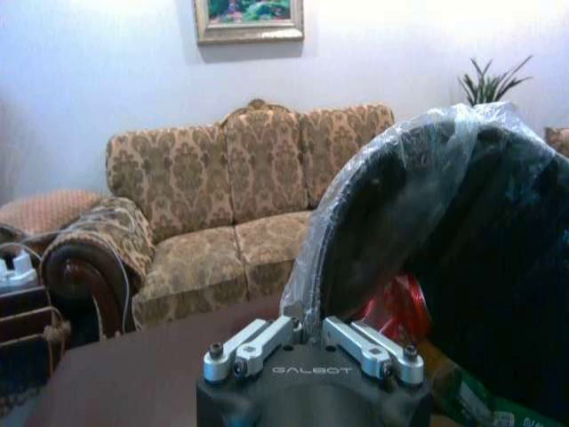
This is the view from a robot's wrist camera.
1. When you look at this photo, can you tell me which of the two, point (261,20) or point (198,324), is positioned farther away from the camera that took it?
point (261,20)
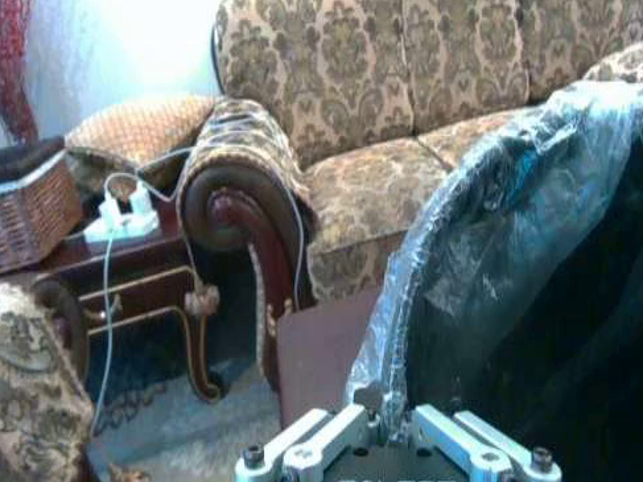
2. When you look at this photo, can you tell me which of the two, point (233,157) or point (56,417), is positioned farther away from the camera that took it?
point (233,157)
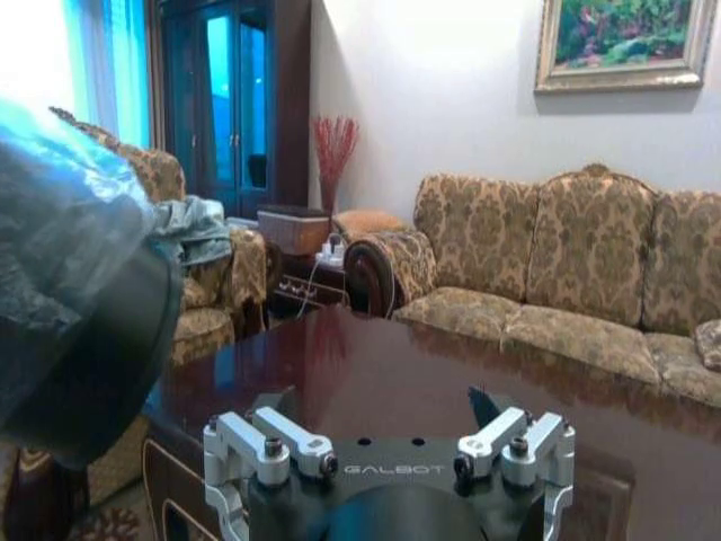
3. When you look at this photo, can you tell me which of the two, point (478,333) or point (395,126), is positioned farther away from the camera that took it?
point (395,126)
